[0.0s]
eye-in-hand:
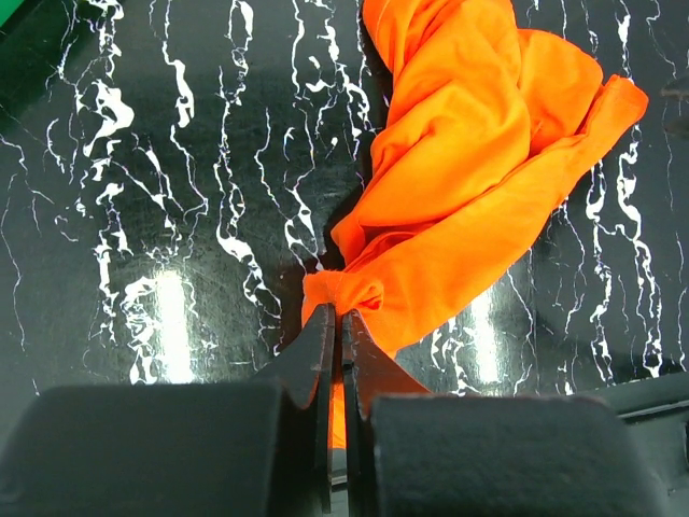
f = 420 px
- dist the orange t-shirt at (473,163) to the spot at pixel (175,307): 26 cm
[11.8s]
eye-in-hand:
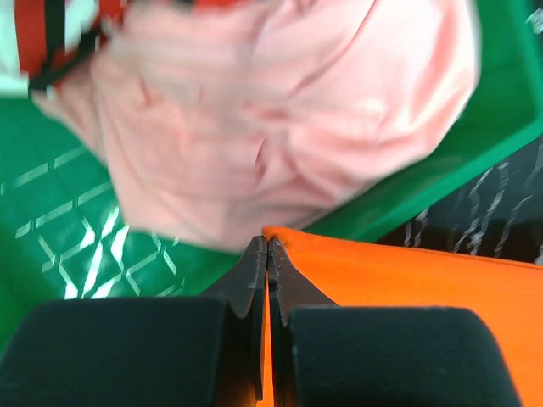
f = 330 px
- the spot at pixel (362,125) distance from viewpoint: 18 cm
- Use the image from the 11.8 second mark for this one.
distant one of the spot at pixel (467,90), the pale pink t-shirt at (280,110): the spot at pixel (467,90)
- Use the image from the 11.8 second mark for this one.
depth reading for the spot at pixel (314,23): 12 cm
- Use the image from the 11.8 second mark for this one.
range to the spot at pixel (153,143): 19 cm
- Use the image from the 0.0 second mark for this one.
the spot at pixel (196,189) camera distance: 33 cm
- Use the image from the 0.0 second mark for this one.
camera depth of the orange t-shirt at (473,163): 32 cm
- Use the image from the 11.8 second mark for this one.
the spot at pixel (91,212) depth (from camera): 20 cm
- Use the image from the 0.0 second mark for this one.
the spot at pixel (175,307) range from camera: 33 cm
